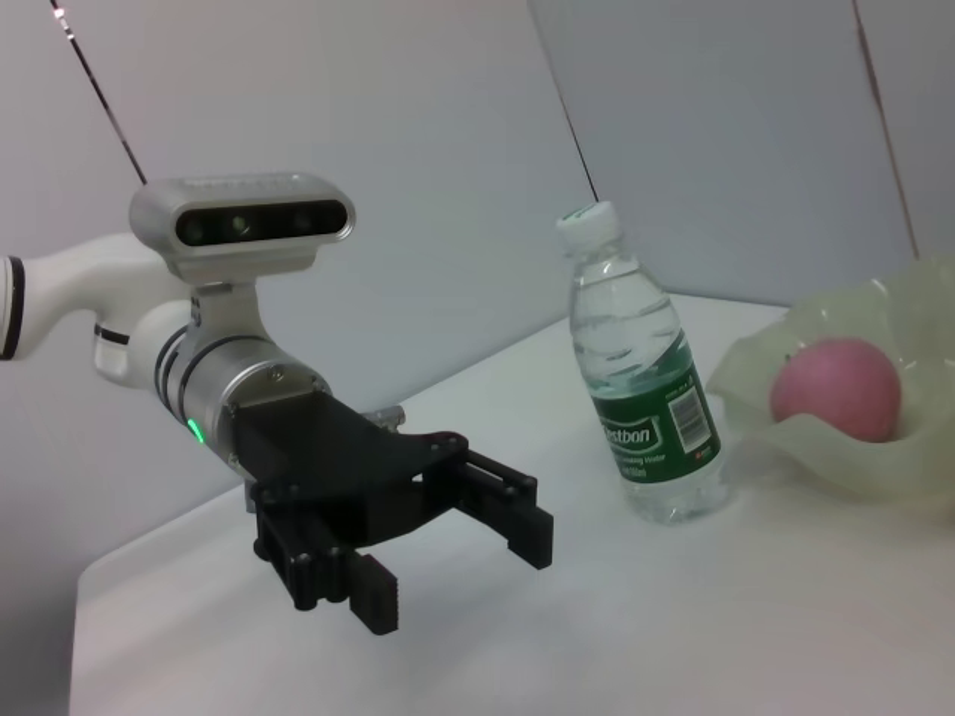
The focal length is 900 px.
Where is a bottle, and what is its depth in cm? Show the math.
Position in the image: (645, 397)
Opposite edges: (585, 209), (687, 515)
Size in the image = √((687 - 585)² + (515 - 209)²) = 323 px
Actual size ≈ 17.9 cm
Distance = focal length · actual size / size in the image = 900 · 17.9 / 323 = 49.9 cm
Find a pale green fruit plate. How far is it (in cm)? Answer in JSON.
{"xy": [909, 463], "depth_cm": 41.4}
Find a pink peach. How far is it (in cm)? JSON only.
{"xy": [837, 388], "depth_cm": 47.9}
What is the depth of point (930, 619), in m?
0.374
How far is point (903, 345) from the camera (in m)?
0.557
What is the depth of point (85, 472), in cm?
79.5
